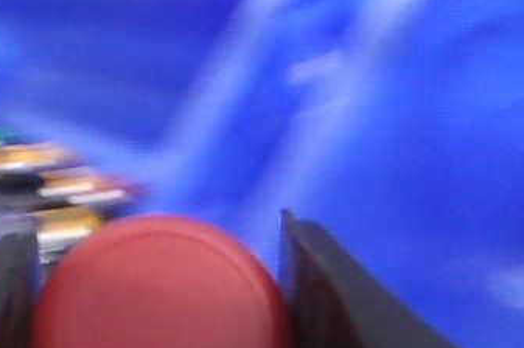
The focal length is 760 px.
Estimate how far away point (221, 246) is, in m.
0.109
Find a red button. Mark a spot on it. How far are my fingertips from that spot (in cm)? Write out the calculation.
Where the fingertips would meet: at (161, 283), depth ≈ 11.7 cm
Red button: at (162, 333), depth ≈ 10.1 cm
Forward = object depth - fingertip depth = 10.1 - 11.7 = -1.6 cm
Right of the fingertips ≈ 0.0 cm
Down from the fingertips ≈ 0.2 cm
Total distance = √(forward² + right² + down²) = √((-1.6)² + 0.0² + 0.2²) = 1.6 cm
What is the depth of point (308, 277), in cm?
9.8
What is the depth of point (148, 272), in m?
0.106
